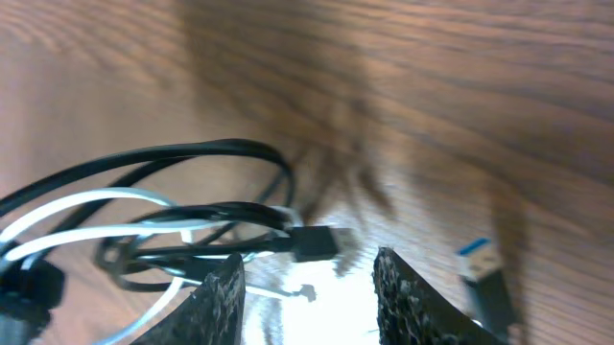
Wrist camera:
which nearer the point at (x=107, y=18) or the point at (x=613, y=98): the point at (x=613, y=98)
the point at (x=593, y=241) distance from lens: 13 cm
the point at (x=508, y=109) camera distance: 15 cm
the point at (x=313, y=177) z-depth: 19 cm
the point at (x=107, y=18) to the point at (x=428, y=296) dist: 36 cm
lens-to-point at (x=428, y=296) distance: 7 cm
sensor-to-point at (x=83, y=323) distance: 27 cm
